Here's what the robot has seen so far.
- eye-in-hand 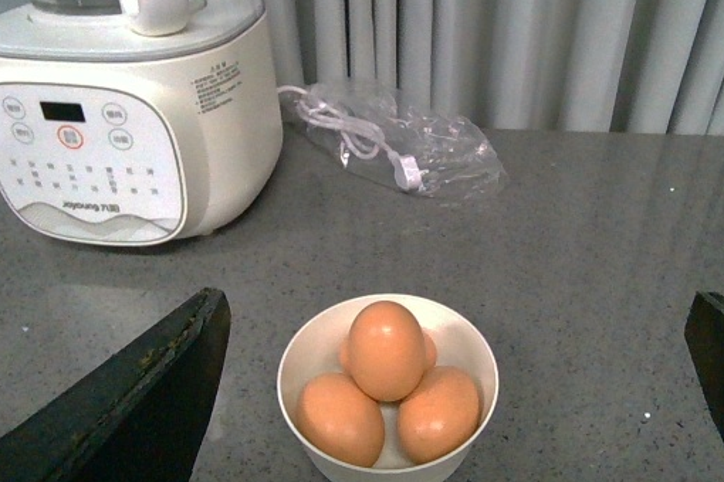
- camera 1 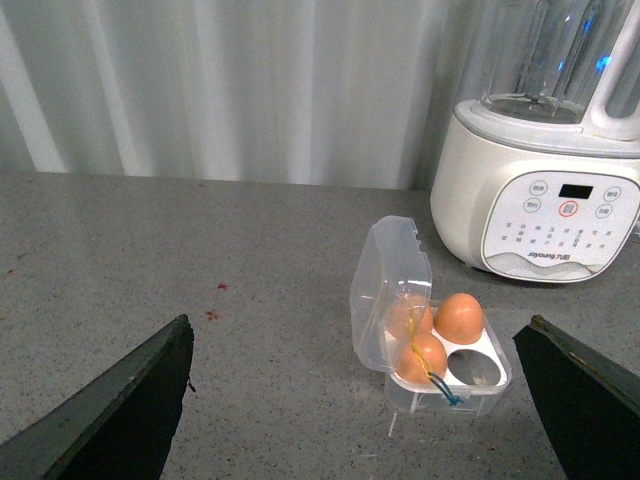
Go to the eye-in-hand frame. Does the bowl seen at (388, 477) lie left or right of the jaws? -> Left.
